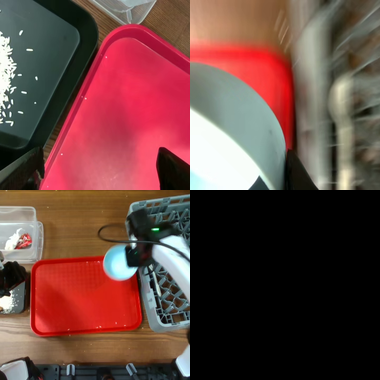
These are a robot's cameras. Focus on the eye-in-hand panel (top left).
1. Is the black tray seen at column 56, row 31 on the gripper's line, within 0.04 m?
no
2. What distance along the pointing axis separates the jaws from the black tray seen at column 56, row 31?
Looks like 13.4 cm.
